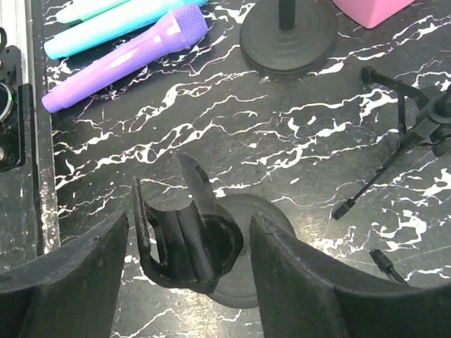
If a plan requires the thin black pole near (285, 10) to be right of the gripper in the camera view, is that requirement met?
Yes.

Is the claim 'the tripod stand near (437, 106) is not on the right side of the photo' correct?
No.

